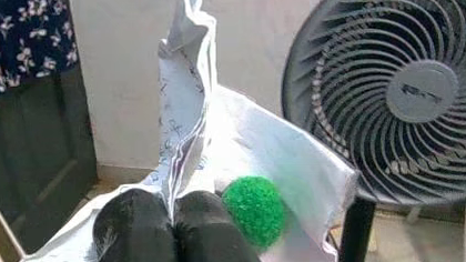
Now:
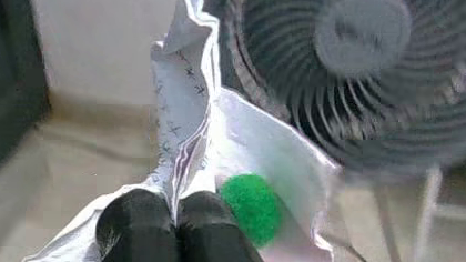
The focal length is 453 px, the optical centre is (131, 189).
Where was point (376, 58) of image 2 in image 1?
[433, 109]
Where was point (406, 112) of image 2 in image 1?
[459, 148]
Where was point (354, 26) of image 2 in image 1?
[415, 85]
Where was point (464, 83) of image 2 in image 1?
out of view
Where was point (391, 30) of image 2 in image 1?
[442, 88]
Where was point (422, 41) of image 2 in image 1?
out of view
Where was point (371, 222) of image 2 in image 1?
out of view
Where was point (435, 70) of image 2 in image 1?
out of view
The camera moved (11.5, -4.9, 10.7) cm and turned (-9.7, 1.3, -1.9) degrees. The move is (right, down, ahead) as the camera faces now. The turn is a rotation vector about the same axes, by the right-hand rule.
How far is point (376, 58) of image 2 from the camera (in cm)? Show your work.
Same point in image 1: (433, 109)
Lens distortion: small
With the camera's turn undone = (433, 109) rotated by (9.7, -1.3, 1.9) degrees = (435, 39)
Disparity in x = 435 − 376 = 59 px
Pixels from centre = 435 − 131 = 304 px
Depth = (focal length × move right − pixels from centre × move ahead) ÷ disparity = (453 × 11.5 − 304 × 10.7) ÷ 59 = (5209.5 − 3252.8) ÷ 59 = 1956.7 ÷ 59 = 33.2 cm
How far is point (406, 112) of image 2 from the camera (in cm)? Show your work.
Same point in image 1: (459, 148)
Lens distortion: small
With the camera's turn undone = (459, 148) rotated by (9.7, -1.3, 1.9) degrees = (455, 81)
Disparity in x = 455 − 406 = 49 px
Pixels from centre = 455 − 131 = 324 px
Depth = (focal length × move right − pixels from centre × move ahead) ÷ disparity = (453 × 11.5 − 324 × 10.7) ÷ 49 = (5209.5 − 3466.8) ÷ 49 = 1742.7 ÷ 49 = 35.6 cm
